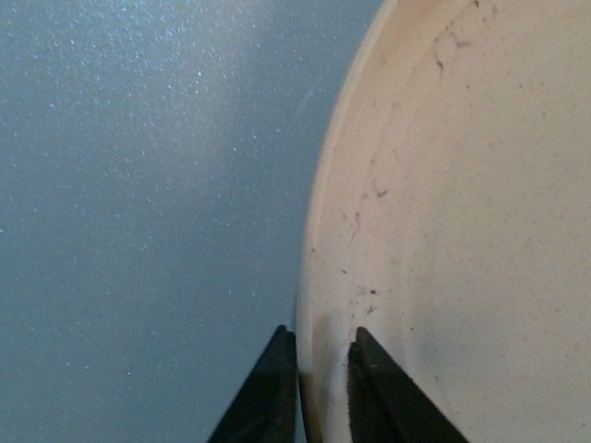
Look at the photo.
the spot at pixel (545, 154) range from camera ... 4.8 inches.
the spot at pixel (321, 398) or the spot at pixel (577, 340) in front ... The spot at pixel (321, 398).
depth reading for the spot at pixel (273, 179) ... 4.9 inches.
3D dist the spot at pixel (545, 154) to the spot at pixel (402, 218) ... 1.6 inches.
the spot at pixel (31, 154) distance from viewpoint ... 4.5 inches.
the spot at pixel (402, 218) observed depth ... 4.5 inches.
